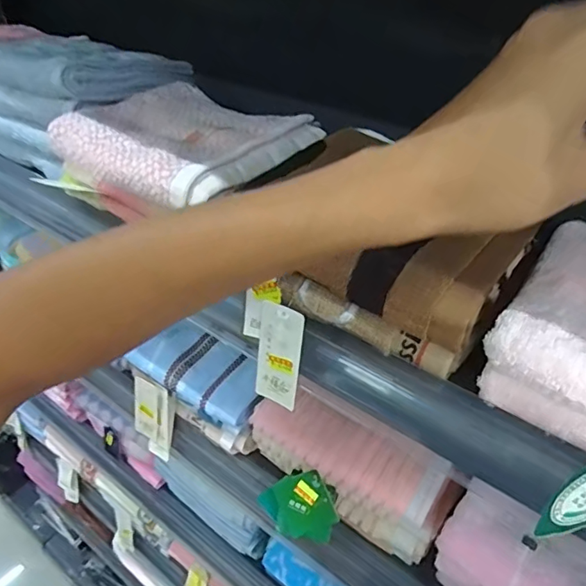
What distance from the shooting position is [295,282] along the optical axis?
34.7 cm

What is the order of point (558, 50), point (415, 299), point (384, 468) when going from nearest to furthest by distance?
point (558, 50)
point (415, 299)
point (384, 468)

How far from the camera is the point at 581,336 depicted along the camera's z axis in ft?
0.862

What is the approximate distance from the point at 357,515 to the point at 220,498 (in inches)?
9.62

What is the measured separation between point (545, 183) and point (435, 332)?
10.2cm

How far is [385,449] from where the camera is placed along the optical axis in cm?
45.6

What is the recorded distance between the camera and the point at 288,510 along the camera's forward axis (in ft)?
1.539

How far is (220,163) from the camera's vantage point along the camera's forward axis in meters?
0.383

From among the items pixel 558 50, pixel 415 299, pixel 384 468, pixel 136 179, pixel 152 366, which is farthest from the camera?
pixel 152 366

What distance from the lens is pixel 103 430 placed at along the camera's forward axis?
2.662 ft

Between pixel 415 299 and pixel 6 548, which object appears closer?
pixel 415 299

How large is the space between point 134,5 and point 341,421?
121.3 cm

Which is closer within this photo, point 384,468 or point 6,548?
point 384,468

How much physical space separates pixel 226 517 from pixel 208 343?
250mm

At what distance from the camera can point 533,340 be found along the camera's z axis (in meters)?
0.261

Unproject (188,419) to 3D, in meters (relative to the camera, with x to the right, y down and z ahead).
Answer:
(-0.116, 0.140, 0.568)

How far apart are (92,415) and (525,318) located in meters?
0.735

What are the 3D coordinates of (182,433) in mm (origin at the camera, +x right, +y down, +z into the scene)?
(-126, 160, 586)

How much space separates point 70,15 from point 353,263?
3.829ft

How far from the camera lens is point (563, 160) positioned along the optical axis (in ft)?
0.717

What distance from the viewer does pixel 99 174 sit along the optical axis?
0.409m

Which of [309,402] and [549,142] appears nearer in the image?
[549,142]

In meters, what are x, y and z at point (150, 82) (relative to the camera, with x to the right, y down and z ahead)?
(-0.144, -0.213, 0.522)
